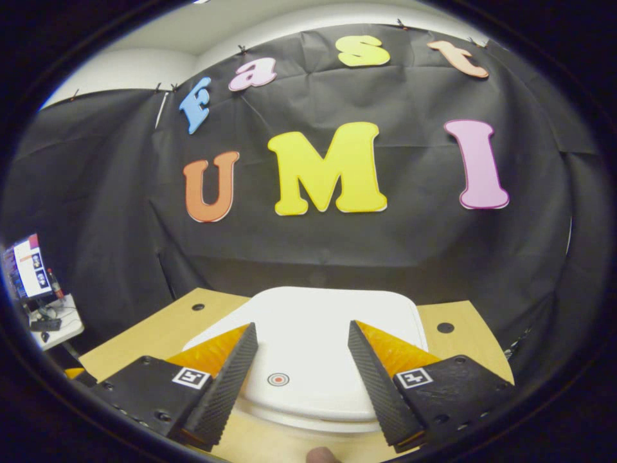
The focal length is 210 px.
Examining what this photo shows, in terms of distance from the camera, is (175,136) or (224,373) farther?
(175,136)

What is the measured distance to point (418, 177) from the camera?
478 millimetres

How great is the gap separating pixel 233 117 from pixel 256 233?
530mm

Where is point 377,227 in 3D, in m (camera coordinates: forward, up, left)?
(0.553, 0.014, -0.193)

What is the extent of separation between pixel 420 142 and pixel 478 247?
37.6 centimetres

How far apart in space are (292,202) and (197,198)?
1.451ft

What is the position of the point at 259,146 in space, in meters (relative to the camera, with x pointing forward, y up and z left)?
(0.632, 0.331, 0.166)

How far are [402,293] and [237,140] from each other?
820 millimetres

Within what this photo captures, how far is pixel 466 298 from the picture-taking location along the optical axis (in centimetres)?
49.5

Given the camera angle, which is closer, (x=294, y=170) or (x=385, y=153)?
(x=385, y=153)

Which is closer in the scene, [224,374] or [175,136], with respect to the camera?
[224,374]

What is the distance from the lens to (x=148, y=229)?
84.7 centimetres

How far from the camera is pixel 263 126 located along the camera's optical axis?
0.610m

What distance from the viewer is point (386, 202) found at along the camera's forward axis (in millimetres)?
528

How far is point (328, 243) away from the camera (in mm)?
617

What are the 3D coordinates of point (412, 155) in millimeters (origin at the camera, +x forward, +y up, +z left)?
(474, 236, -282)

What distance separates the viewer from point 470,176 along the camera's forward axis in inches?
15.90

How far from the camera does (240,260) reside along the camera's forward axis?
2.429 feet

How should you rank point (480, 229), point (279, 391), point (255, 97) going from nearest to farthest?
point (279, 391)
point (480, 229)
point (255, 97)

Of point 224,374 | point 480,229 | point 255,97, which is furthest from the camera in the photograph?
point 255,97

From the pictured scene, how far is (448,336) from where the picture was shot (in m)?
0.392

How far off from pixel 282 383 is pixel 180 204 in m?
0.945

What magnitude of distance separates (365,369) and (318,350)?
0.179ft
